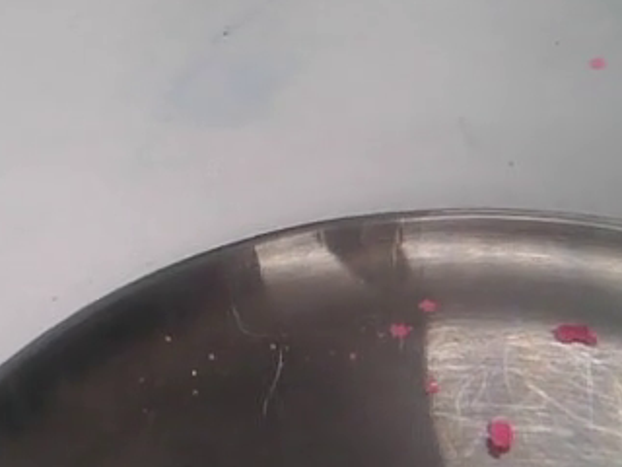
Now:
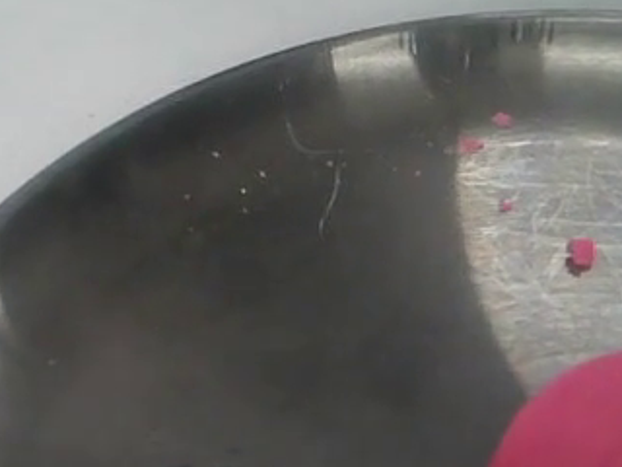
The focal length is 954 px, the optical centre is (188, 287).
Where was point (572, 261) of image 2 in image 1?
[492, 442]
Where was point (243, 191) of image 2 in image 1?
[194, 373]
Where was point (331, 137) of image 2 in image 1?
[273, 322]
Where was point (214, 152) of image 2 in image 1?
[167, 337]
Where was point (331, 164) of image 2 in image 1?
[274, 348]
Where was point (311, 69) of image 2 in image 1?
[255, 260]
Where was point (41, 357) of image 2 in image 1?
out of view
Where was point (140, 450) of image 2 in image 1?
out of view
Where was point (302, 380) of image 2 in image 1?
out of view
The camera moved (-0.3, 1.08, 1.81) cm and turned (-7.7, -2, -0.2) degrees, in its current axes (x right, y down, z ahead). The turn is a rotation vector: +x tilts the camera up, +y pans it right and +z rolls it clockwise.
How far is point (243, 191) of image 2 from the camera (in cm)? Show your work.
In image 1: (194, 373)
Lens distortion: small
With the camera's turn undone = (194, 373) rotated by (7.7, 2, 0.2) degrees = (227, 245)
Parallax in y = 245 - 191 = 54 px
Pixels from centre = 245 - 287 = -42 px
Depth = (focal length * move down - pixels from centre * move ahead) / parallax = (954 * 1.08 - (-42) * 1.81) / 54 = (1030.32 - (-76.02)) / 54 = 1106.34 / 54 = 20.5 cm
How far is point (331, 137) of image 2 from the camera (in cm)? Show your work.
In image 1: (273, 322)
Lens distortion: small
With the camera's turn undone = (273, 322) rotated by (7.7, 2, 0.2) degrees = (307, 194)
Parallax in y = 194 - 137 = 57 px
Pixels from centre = 194 - 287 = -93 px
Depth = (focal length * move down - pixels from centre * move ahead) / parallax = (954 * 1.08 - (-93) * 1.81) / 57 = (1030.32 - (-168.33)) / 57 = 1198.65 / 57 = 21.0 cm
